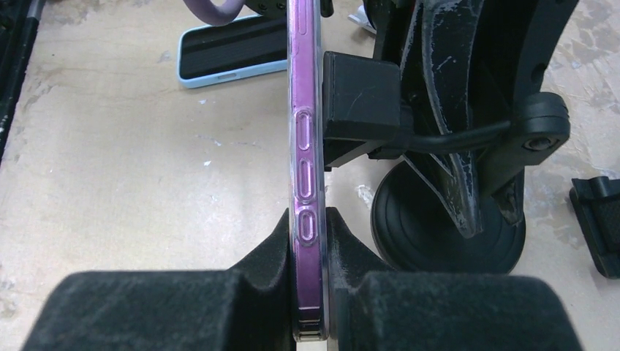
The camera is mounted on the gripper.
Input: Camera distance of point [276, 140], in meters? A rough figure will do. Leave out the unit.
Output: 0.30
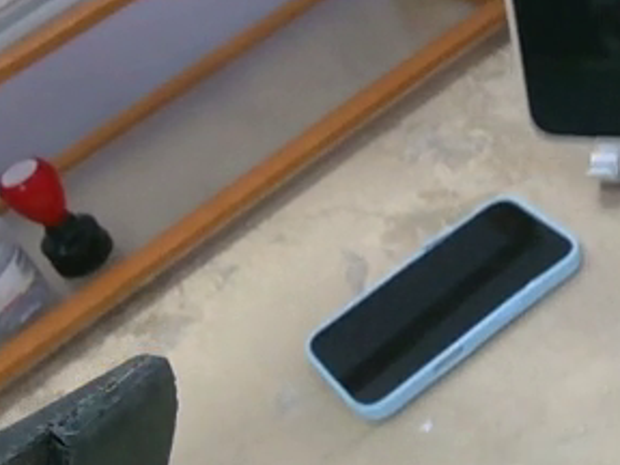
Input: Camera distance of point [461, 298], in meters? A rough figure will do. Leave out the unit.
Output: 0.50
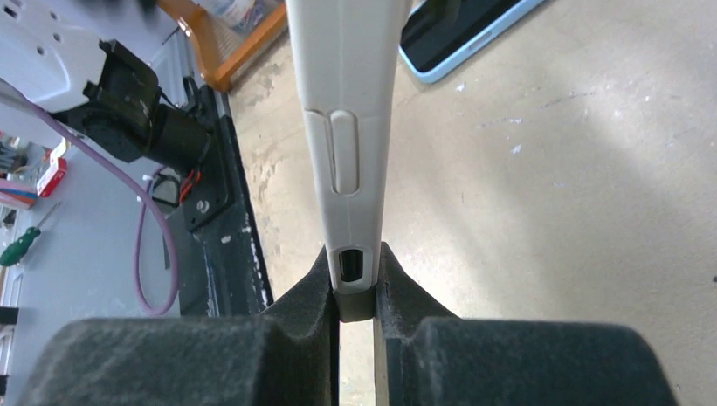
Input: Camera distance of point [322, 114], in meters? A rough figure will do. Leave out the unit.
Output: 0.06
